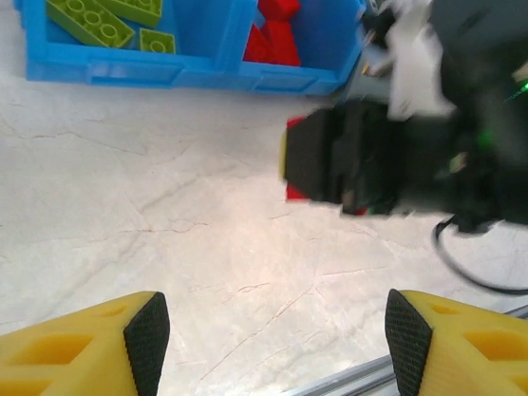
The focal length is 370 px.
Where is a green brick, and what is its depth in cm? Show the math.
Pixel: (73, 9)
Edge pixels: (75, 37), (100, 5)
Size in the image = sqrt((100 - 75)^2 + (37 - 5)^2) = 41 px
Real size: about 3.6 cm
Distance from the camera = focal length * real size / size in the image = 370 * 3.6 / 41 = 32.5 cm
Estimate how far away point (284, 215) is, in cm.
38.7
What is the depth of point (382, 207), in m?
0.204
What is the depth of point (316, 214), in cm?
41.0
